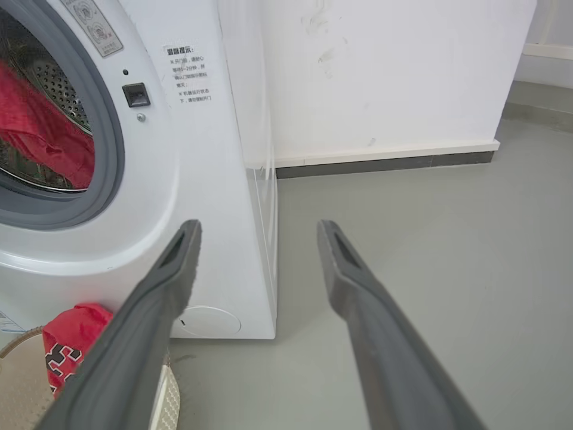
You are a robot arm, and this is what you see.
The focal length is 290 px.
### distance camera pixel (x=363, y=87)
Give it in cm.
Estimated at 83 centimetres.

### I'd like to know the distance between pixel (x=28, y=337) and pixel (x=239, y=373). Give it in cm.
Roughly 37 centimetres in a straight line.

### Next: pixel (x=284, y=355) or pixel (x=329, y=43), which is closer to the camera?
The nearer one is pixel (x=284, y=355).

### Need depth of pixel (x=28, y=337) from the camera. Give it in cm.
Roughly 44 centimetres from the viewpoint.

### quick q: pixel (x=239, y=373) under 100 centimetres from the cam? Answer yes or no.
Yes

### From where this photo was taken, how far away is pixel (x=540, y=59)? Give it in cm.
119 centimetres.

